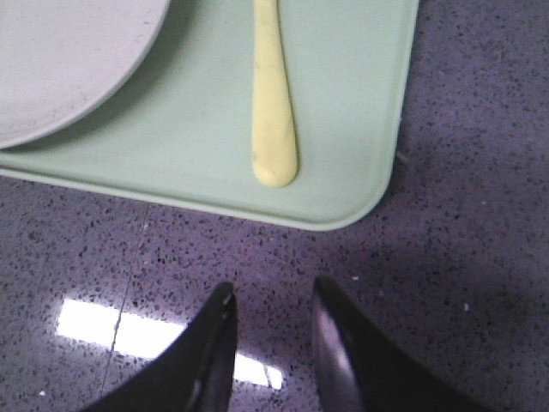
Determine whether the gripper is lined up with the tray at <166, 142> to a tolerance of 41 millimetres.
No
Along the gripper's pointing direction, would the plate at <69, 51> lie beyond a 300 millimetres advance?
No
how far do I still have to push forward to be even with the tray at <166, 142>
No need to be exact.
12 centimetres ahead.
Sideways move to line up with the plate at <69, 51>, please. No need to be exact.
Estimate: 11 centimetres to the left.
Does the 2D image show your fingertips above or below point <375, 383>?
In the 2D image, the fingertips are above point <375, 383>.
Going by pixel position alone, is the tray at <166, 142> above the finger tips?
Yes.
